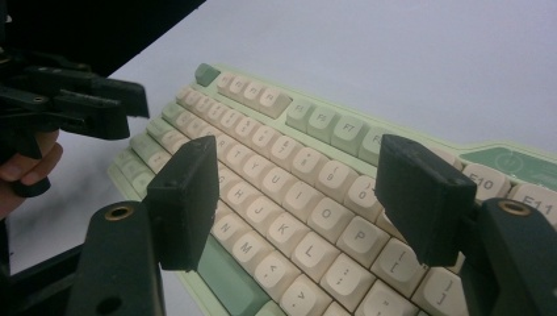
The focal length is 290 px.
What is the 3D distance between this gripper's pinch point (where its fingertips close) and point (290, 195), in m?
0.043

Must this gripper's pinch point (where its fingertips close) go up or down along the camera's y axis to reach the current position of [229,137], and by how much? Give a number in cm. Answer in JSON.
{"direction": "up", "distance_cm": 2.1}

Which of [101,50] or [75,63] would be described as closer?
[75,63]

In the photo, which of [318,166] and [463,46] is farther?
[463,46]

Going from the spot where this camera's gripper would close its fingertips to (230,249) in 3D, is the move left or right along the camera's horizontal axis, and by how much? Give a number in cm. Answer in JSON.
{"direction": "left", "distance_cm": 3.4}

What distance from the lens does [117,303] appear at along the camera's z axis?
1.92 inches

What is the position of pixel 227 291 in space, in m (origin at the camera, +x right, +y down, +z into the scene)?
(-0.024, 0.065, 0.138)

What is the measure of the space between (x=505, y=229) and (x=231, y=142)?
15.9cm

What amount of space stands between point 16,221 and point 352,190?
13.41 inches

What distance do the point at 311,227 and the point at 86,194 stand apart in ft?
0.795

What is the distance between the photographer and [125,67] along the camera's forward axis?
1.418ft

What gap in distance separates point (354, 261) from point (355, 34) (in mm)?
226

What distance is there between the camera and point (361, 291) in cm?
11.6

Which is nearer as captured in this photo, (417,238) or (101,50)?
(417,238)

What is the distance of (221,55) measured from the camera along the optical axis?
0.346 m

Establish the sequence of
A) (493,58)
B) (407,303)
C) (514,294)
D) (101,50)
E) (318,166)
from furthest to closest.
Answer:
(101,50), (493,58), (318,166), (407,303), (514,294)

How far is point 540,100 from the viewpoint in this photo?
16.9 cm

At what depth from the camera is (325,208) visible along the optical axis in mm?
141

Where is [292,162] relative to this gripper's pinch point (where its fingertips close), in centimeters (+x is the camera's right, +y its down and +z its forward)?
(-0.1, -0.4, 5.3)

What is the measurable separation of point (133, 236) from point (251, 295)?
8.7 centimetres

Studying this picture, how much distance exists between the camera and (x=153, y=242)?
0.063 metres

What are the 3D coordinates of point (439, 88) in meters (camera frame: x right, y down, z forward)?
(0.114, -0.049, 0.201)

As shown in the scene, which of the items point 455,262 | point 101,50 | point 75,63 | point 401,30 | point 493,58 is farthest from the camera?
point 101,50

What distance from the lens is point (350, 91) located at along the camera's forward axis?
0.760 feet

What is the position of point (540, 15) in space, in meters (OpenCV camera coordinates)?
(0.191, -0.104, 0.207)

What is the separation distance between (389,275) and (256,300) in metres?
0.060

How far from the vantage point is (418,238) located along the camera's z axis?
0.262 feet
